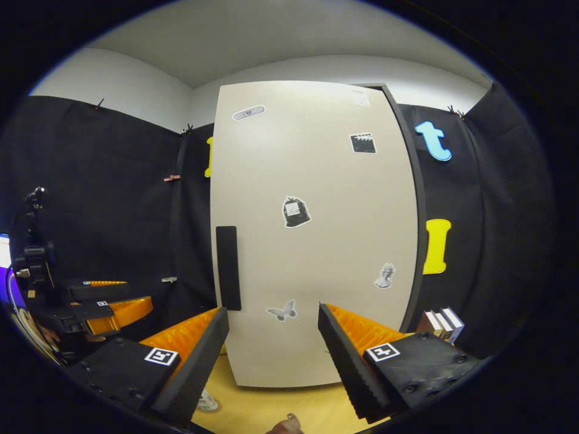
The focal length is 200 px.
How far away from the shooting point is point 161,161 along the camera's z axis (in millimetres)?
912

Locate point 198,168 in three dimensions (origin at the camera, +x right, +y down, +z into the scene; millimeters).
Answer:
(-503, -316, 967)

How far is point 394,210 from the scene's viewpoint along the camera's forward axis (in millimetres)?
249

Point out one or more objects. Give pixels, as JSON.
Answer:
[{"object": "handle", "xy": [227, 267]}]

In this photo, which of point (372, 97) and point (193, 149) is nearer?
point (372, 97)

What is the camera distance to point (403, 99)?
0.703 meters

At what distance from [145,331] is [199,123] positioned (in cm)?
151.9

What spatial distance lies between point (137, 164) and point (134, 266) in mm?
606

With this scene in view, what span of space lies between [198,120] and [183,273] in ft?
3.938

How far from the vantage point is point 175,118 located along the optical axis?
1105 millimetres

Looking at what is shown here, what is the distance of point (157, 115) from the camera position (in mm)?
945

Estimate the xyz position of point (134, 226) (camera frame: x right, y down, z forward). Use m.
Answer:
(-0.714, 0.048, 0.679)

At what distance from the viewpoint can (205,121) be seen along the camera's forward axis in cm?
111.5

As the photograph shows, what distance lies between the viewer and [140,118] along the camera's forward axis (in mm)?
819

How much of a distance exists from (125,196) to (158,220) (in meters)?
0.230

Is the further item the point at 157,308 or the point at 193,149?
the point at 193,149

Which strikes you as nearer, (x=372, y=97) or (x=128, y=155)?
(x=372, y=97)

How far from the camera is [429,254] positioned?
1.905ft
